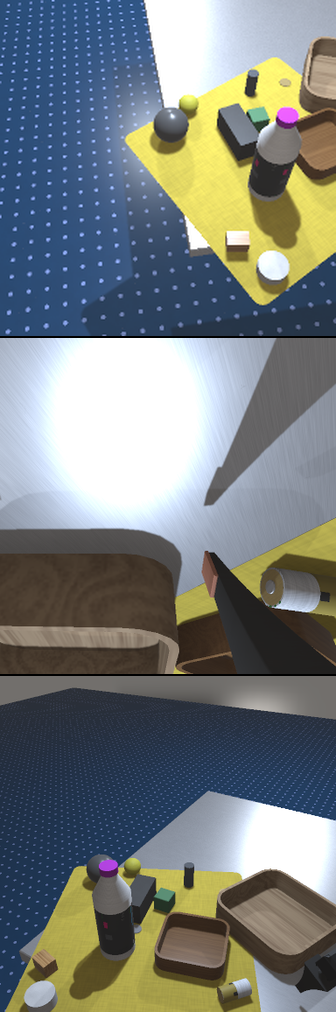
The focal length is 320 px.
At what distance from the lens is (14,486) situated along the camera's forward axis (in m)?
0.157

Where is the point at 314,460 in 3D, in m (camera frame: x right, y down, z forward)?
(0.066, -0.021, 0.160)

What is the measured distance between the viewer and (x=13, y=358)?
0.359 feet

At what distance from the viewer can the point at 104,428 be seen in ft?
0.445

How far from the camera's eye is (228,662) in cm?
36.9

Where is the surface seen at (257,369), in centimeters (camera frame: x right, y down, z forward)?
(3.2, -5.0, 12.4)

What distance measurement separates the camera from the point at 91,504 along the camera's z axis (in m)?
0.171

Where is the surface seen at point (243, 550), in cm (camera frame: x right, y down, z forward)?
(4.7, 2.8, 21.3)

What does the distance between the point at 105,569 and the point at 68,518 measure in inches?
1.70

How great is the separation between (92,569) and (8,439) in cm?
9.8

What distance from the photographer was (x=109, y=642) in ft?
1.066

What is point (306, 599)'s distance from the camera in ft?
0.710

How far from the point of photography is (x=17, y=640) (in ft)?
1.034

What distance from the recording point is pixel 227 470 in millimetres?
161
